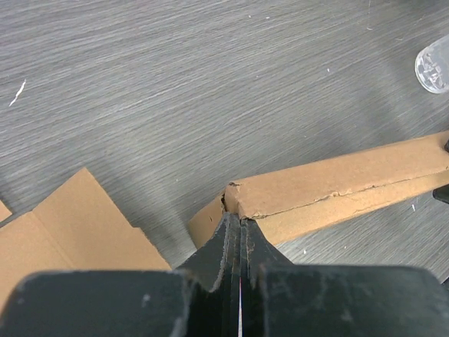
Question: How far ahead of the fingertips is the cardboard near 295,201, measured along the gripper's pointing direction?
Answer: 1.2 centimeters.

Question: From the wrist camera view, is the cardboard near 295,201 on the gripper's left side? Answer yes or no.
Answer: No.

